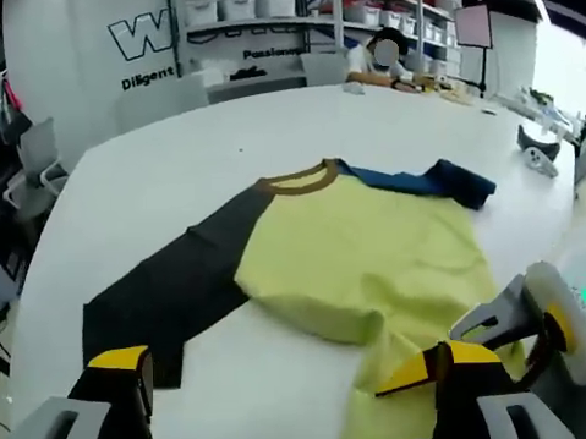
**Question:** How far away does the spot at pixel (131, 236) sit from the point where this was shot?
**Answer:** ~12.9 inches

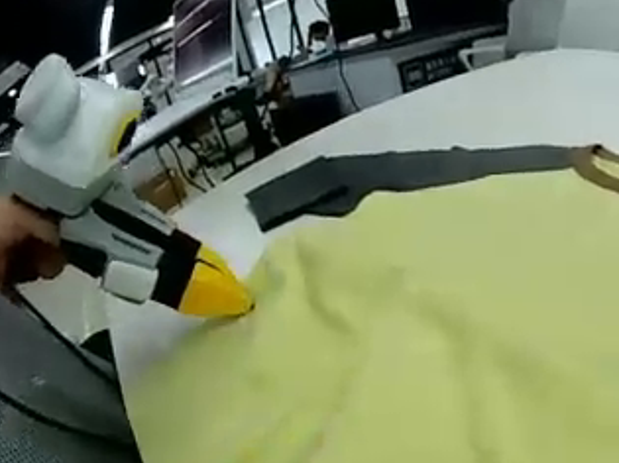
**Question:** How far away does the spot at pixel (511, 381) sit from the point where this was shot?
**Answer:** ~5.9 inches

